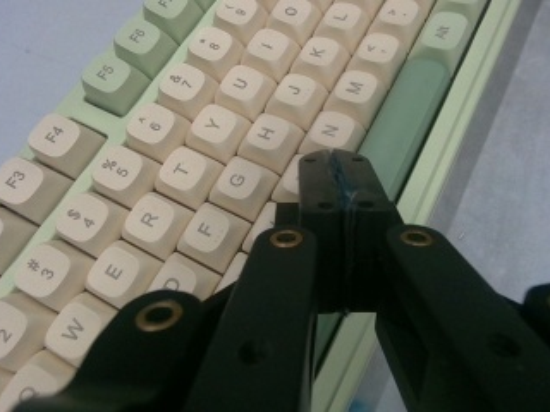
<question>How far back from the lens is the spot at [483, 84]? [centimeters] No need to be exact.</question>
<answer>Around 13 cm.</answer>
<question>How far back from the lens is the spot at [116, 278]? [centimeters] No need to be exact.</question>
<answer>Around 12 cm.</answer>
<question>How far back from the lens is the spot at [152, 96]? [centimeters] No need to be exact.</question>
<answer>Around 14 cm.</answer>
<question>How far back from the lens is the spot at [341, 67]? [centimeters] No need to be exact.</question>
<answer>Around 13 cm.</answer>
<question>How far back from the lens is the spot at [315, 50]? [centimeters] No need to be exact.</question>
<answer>Around 14 cm.</answer>
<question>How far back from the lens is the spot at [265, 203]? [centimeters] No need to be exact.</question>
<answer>Around 12 cm.</answer>
